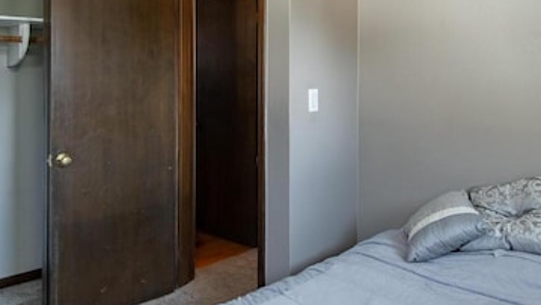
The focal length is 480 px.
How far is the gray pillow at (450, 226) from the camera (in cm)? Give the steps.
Endpoints: (406, 259), (481, 215)
Actual size ≈ 35.0 cm
Size in pixels = √((481 - 406)² + (259 - 215)²) = 87 px
Depth = focal length · actual size / size in pixels = 480 · 35.0 / 87 = 193.1 cm
